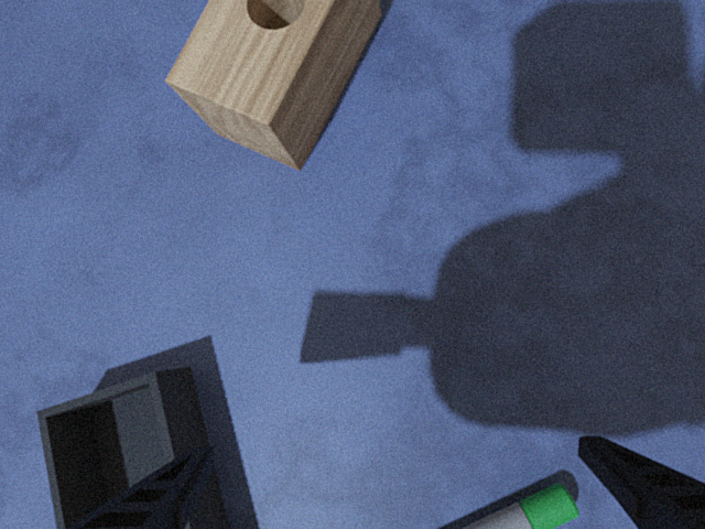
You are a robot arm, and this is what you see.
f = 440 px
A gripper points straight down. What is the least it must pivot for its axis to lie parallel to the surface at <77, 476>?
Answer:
approx. 0 degrees
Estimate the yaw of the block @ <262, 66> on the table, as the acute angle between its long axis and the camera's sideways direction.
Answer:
approx. 63 degrees
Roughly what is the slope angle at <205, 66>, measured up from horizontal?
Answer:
approx. 0 degrees
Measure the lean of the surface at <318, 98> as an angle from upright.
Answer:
approx. 0 degrees
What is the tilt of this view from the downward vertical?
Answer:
approx. 12 degrees
